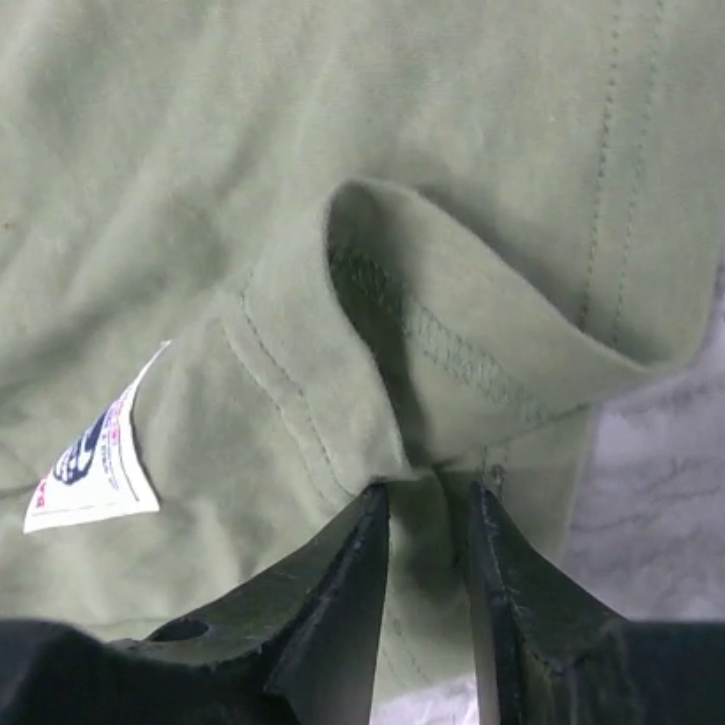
how far is the green cloth at (411,228) away from the gripper tips
5.9 centimetres

Compared with the jaws, is the small white label at (96,481) on the left or the right?
Left

